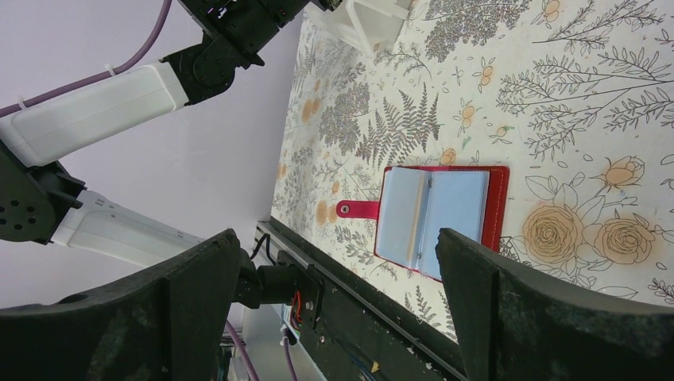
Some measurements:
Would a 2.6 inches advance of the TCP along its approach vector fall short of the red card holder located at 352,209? Yes
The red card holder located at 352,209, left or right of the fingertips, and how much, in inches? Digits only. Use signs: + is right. 0.6
